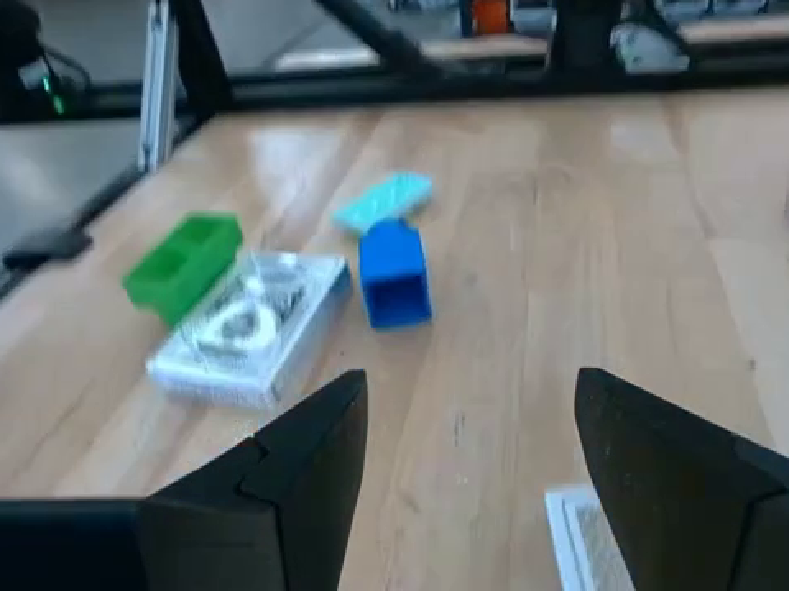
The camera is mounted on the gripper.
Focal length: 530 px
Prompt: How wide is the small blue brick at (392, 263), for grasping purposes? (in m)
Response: about 0.031 m

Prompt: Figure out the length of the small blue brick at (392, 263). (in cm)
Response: about 5.7 cm

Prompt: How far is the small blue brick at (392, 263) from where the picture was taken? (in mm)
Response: about 256 mm

